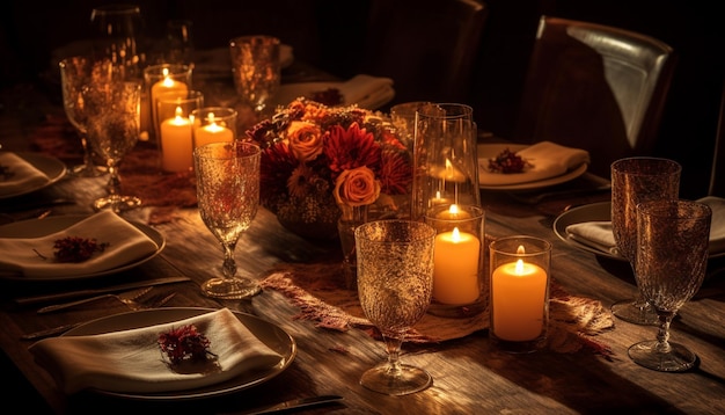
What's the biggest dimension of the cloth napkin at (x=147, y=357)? Best guess, 0.23m.
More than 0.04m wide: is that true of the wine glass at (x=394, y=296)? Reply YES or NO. YES.
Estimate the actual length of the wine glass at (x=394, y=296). Roughly 0.17m.
